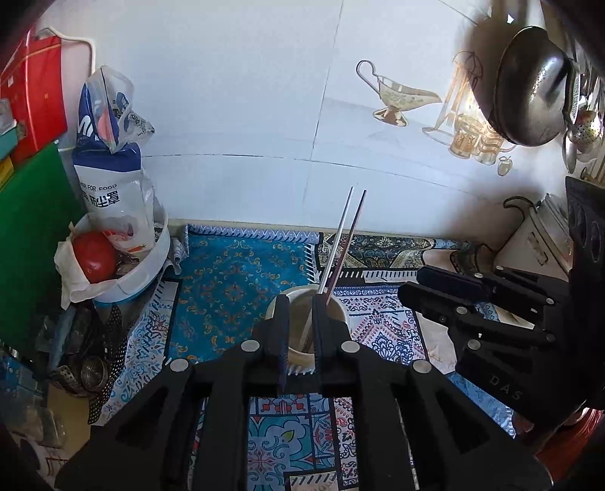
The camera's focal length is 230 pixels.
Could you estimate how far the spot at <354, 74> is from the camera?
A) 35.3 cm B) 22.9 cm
B) 22.9 cm
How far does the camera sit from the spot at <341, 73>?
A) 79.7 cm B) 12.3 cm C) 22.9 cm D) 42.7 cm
C) 22.9 cm
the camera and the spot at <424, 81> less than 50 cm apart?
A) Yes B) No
A) Yes
